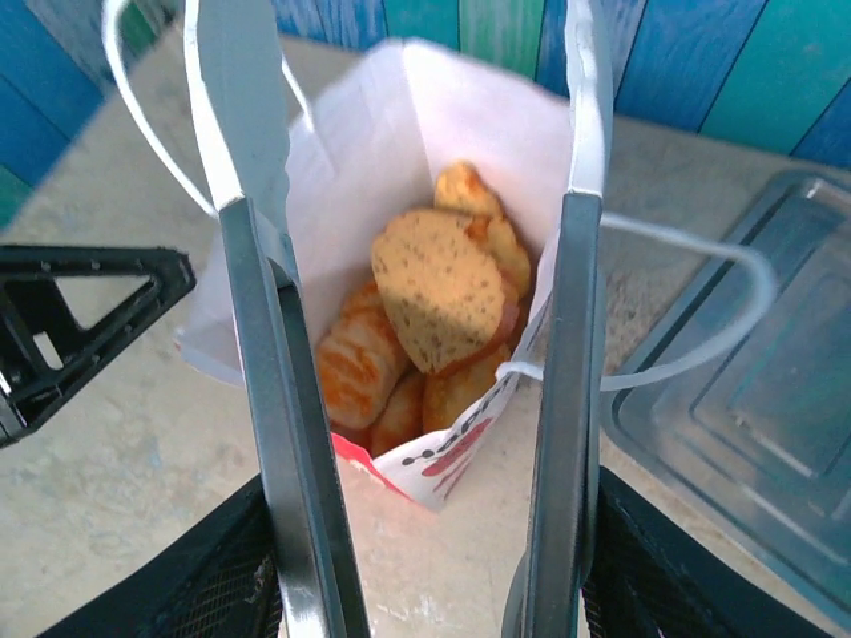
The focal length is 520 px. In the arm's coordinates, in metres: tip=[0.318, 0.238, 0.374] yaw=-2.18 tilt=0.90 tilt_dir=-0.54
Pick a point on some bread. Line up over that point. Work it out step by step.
Bread: at (450, 305)
Going straight down, the gripper lands at: (475, 531)
Offset right in the picture ≈ -0.008 m
Offset up in the picture ≈ 0.134 m
Picture right, in the arm's axes = (cos(yaw), sin(yaw)) = (cos(-2.18), sin(-2.18)) = (-0.572, -0.820)
Picture up, in the arm's axes = (-sin(yaw), cos(yaw)) = (0.820, -0.572)
Move = offset right × picture right + offset up × picture up = -0.008 × (-0.572, -0.820) + 0.134 × (0.820, -0.572) = (0.114, -0.070) m
Target = tip + move = (0.318, 0.238) + (0.114, -0.070) = (0.432, 0.168) m
Distance to move = √(0.114² + (-0.070)²) = 0.134 m
Lined up before the move (within 0.02 m)? 0.134 ≥ 0.02, so no
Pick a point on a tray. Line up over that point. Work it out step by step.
Tray: at (746, 432)
Going straight down, the gripper lands at: (475, 531)
Offset right in the picture ≈ 0.231 m
Offset up in the picture ≈ 0.076 m
Picture right, in the arm's axes = (cos(yaw), sin(yaw)) = (cos(-2.18), sin(-2.18)) = (-0.572, -0.820)
Picture up, in the arm's axes = (-sin(yaw), cos(yaw)) = (0.820, -0.572)
Move = offset right × picture right + offset up × picture up = 0.231 × (-0.572, -0.820) + 0.076 × (0.820, -0.572) = (-0.070, -0.233) m
Target = tip + move = (0.318, 0.238) + (-0.070, -0.233) = (0.248, 0.005) m
Distance to move = √((-0.070)² + (-0.233)²) = 0.243 m
Lined up before the move (within 0.02 m)? 0.243 ≥ 0.02, so no
